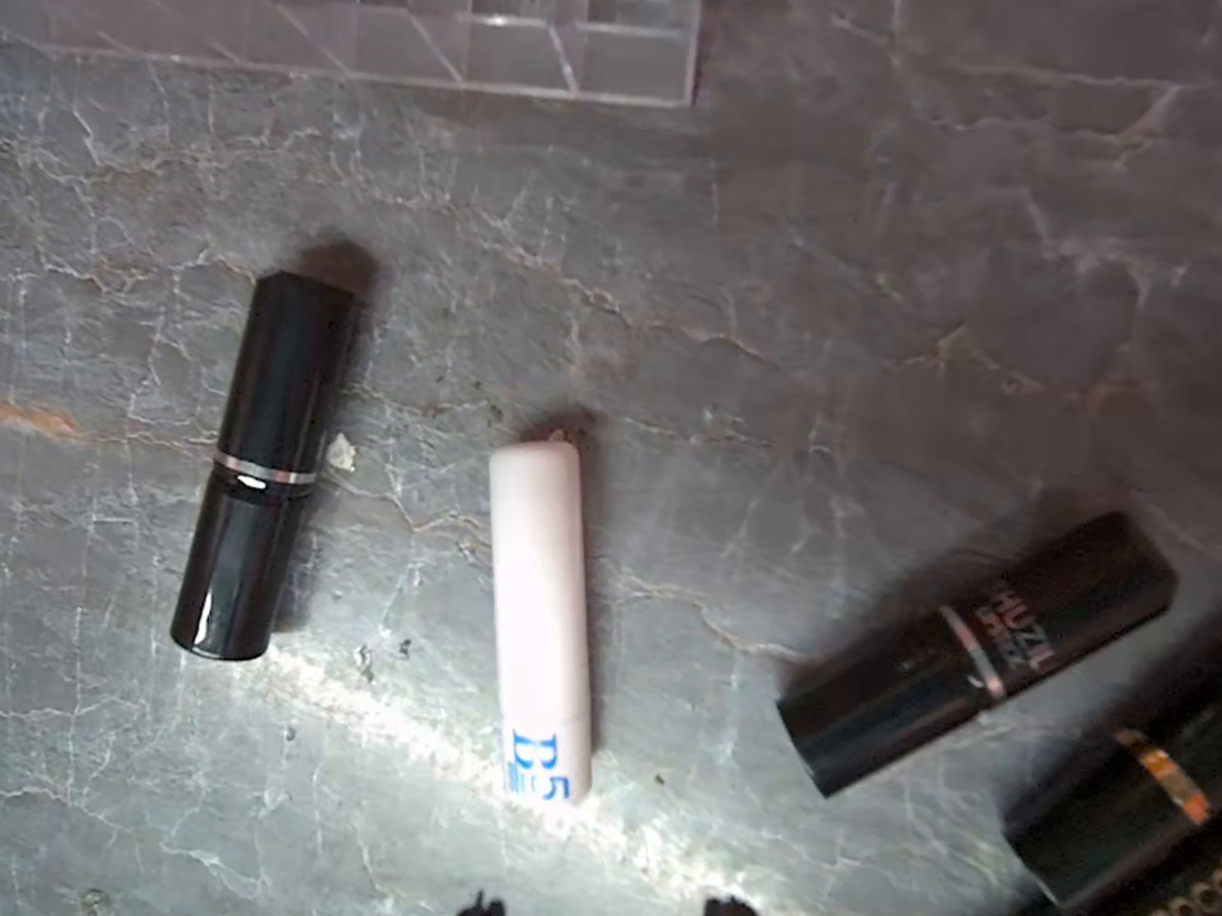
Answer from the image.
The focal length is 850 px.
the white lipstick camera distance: 17.1cm
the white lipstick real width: 1.9cm
